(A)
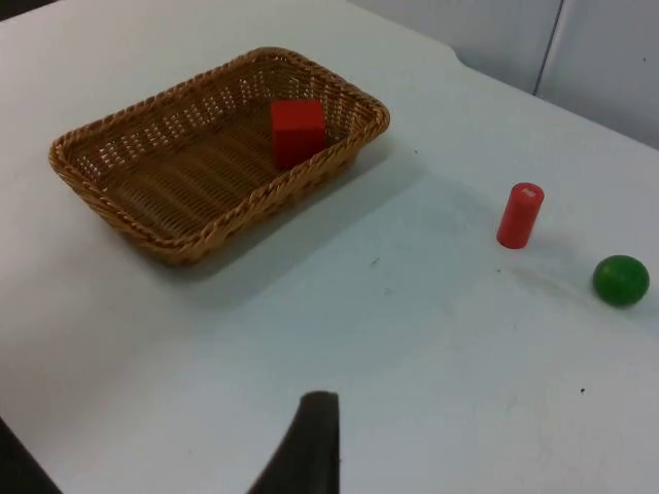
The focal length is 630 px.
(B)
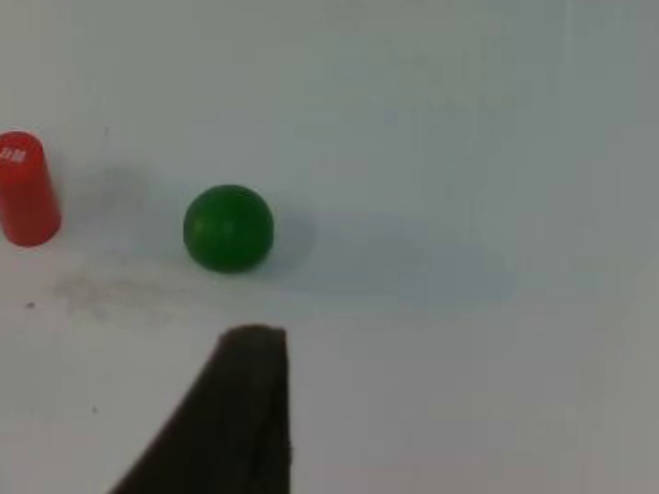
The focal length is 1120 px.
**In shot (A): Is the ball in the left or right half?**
right

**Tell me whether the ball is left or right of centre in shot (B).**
left

